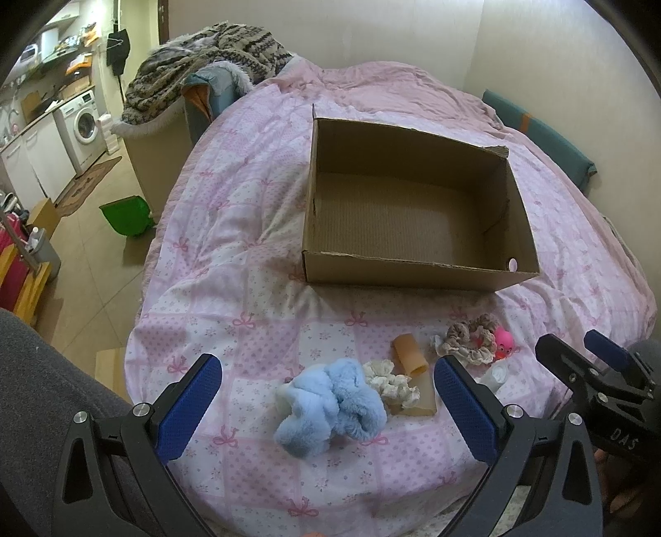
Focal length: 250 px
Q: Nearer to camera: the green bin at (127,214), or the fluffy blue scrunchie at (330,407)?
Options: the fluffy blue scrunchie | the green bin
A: the fluffy blue scrunchie
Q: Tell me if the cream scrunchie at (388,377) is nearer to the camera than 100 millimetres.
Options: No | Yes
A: No
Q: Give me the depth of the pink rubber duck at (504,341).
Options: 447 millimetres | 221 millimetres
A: 221 millimetres
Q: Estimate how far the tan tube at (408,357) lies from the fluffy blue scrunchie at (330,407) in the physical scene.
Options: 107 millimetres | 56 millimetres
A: 107 millimetres
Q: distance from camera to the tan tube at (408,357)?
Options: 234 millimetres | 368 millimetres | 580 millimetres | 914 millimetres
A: 234 millimetres
